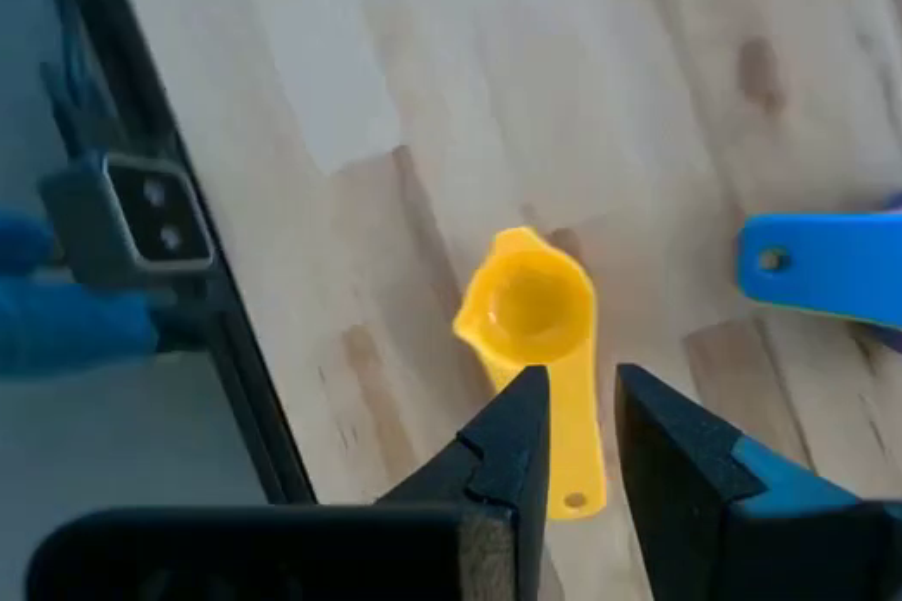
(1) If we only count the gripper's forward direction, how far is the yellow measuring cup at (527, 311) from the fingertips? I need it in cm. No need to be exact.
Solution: 13 centimeters from the fingertips.
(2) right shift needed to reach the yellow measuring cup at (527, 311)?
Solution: No.
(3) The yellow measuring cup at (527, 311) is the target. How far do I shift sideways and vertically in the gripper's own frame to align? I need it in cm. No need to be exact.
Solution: Move the gripper 1 centimeter to the left and 4 centimeters down.
